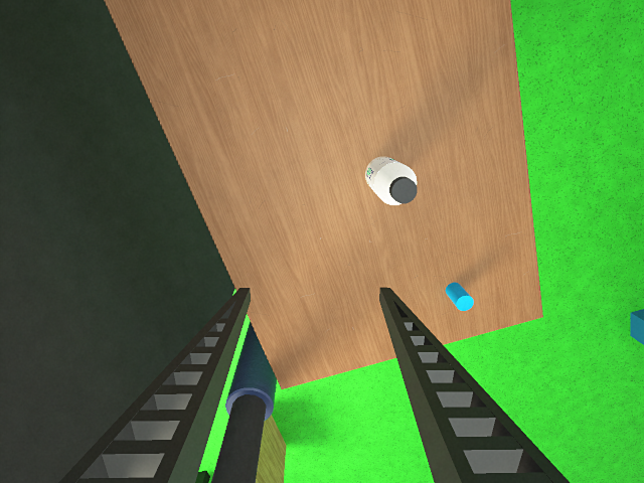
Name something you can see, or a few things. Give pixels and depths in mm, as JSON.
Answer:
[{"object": "bottle", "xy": [391, 180], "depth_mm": 411}, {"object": "cylinder", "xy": [459, 296], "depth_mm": 548}]

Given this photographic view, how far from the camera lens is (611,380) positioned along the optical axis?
6.054 feet

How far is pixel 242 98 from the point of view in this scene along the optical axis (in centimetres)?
47.7

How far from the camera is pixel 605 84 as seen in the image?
1333 millimetres

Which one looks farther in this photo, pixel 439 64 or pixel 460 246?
pixel 460 246

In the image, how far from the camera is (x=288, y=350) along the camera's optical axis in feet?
2.048

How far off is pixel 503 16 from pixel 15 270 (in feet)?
2.392

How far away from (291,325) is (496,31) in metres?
0.540

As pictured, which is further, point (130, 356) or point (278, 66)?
point (130, 356)

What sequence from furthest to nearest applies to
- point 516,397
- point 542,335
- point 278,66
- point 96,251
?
point 516,397, point 542,335, point 96,251, point 278,66

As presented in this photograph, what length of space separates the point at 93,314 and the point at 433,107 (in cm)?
62.0

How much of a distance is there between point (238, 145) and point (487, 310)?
0.505 metres

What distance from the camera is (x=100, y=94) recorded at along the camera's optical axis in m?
0.760

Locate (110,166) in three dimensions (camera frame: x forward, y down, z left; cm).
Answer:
(71.7, -15.7, 44.5)

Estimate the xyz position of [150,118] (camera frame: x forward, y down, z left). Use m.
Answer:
(0.964, -0.348, 0.484)

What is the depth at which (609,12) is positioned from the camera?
1.250 m

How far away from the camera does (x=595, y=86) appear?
133.5cm

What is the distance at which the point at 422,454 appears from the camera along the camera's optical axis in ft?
6.521
